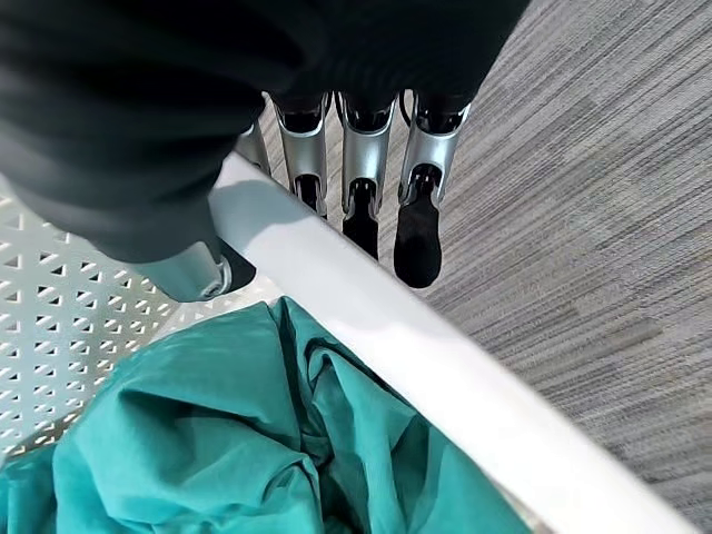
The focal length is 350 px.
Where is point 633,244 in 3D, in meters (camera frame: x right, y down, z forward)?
(0.515, -0.070, 0.615)

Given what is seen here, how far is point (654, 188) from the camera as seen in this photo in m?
0.607

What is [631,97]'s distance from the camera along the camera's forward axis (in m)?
0.650

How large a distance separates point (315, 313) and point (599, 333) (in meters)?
0.718

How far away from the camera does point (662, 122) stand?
61.2cm

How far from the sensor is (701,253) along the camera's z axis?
549mm

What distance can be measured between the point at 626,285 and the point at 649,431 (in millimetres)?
238

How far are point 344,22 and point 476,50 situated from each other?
32mm

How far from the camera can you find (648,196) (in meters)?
0.611

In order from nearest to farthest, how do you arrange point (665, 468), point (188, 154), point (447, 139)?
point (188, 154) → point (447, 139) → point (665, 468)

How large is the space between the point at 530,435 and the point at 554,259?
0.726m

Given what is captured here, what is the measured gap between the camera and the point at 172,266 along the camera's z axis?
76mm

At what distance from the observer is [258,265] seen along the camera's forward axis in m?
0.092

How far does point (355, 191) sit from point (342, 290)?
6.3cm

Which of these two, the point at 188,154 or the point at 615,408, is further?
the point at 615,408

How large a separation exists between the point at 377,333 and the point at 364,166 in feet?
0.239

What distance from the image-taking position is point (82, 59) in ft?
0.128

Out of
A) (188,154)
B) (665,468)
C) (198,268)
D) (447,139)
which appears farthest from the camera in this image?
(665,468)

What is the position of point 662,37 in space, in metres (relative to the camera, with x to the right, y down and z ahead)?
(0.591, -0.450, 0.625)

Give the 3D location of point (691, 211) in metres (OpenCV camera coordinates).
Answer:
(0.574, -0.118, 0.567)

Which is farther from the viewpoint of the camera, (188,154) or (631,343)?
(631,343)

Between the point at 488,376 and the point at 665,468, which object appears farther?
the point at 665,468

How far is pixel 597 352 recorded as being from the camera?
2.048ft
